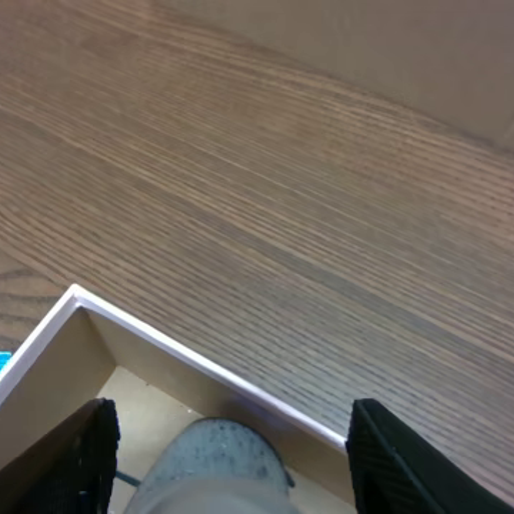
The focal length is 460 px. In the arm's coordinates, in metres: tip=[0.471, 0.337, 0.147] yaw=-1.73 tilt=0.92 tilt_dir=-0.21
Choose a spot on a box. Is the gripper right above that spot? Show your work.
Box: at (94, 354)
Spot straight below the gripper: (205, 470)
Gap right in the picture ≈ -0.053 m
Gap up in the picture ≈ 0.045 m
Picture right, in the arm's axes = (cos(yaw), sin(yaw)) = (cos(-1.73), sin(-1.73)) = (-0.159, -0.987)
Picture up, in the arm's axes = (-sin(yaw), cos(yaw)) = (0.987, -0.159)
Move = gap right * picture right + gap up * picture up = -0.053 * (-0.159, -0.987) + 0.045 * (0.987, -0.159) = (0.053, 0.045) m
New position = tip + move = (0.471, 0.337) + (0.053, 0.045) = (0.524, 0.382) m
Length of the move = sqrt(0.053^2 + 0.045^2) = 0.070 m
Lined up (within 0.02 m)? 0.070 >= 0.02, so no
